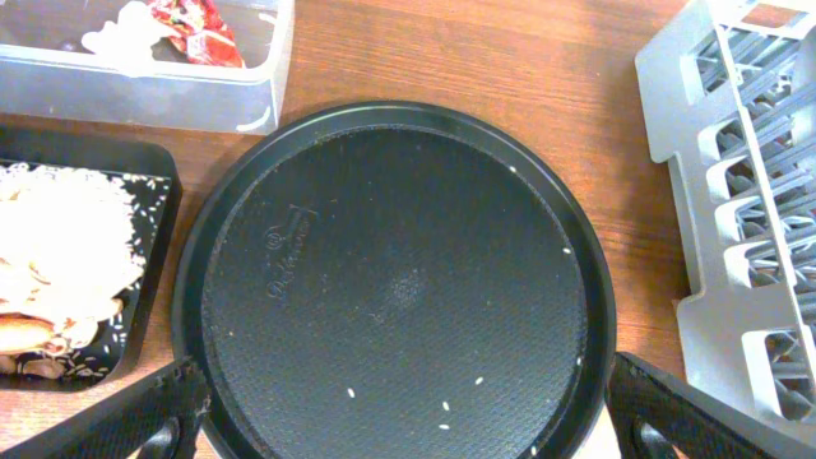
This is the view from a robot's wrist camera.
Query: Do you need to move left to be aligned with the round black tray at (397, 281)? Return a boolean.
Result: True
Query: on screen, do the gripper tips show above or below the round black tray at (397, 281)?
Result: Below
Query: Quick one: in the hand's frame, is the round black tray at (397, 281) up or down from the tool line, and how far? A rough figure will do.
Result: Down: 123 millimeters
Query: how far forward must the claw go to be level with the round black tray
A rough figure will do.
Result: 228 millimeters
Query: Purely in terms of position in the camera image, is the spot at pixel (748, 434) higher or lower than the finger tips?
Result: Lower
